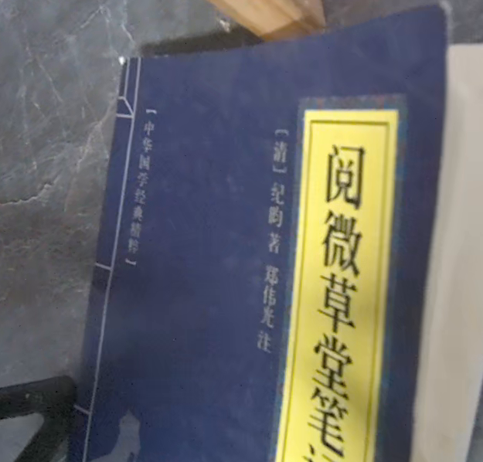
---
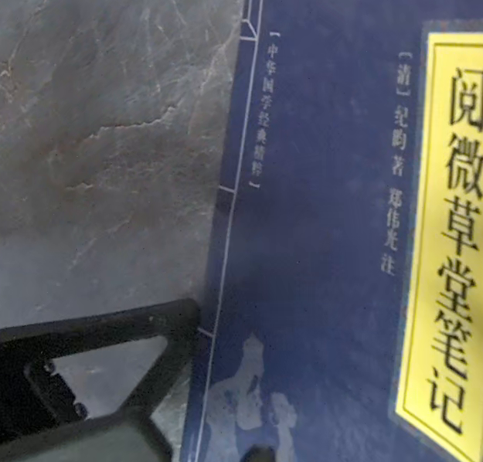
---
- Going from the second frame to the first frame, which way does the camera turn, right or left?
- Right
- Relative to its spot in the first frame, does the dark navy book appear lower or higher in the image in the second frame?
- Higher
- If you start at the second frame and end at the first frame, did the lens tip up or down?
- Up
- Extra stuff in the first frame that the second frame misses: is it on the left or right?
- Right
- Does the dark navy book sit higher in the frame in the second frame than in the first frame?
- Yes
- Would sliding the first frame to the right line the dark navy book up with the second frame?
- Yes
